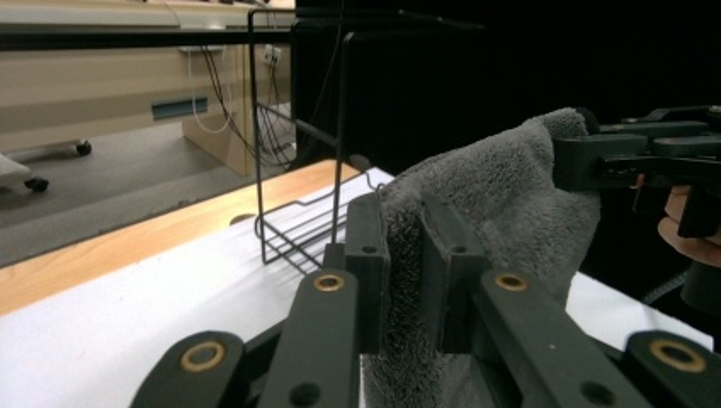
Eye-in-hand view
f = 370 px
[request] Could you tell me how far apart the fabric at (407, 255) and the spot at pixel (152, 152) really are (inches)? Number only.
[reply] 82.3
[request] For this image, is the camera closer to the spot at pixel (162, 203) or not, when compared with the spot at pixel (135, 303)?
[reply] No
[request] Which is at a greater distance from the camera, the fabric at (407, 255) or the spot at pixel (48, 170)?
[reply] spot at pixel (48, 170)
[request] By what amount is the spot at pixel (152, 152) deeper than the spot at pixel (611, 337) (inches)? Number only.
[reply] 58.0
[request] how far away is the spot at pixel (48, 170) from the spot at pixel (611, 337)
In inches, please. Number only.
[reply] 81.5
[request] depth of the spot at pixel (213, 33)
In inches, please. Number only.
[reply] 41.2
